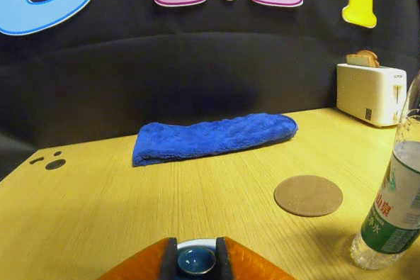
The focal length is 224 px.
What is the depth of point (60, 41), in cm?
40.0
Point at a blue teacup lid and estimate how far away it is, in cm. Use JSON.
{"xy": [195, 268], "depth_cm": 10.8}
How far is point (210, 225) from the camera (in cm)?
24.5
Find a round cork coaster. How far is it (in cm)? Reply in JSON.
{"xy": [308, 195], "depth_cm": 25.7}
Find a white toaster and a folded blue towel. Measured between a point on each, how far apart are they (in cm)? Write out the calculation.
White toaster: at (368, 91), depth ≈ 40.5 cm
Folded blue towel: at (212, 137), depth ≈ 48.0 cm
Offset across the image ≈ 40.1 cm
Depth offset = 48.0 − 40.5 = 7.5 cm
Straight-line distance = √(offset across the image² + depth offset²) = √(40.1² + 7.5²) = 40.8 cm
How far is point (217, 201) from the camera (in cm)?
28.9
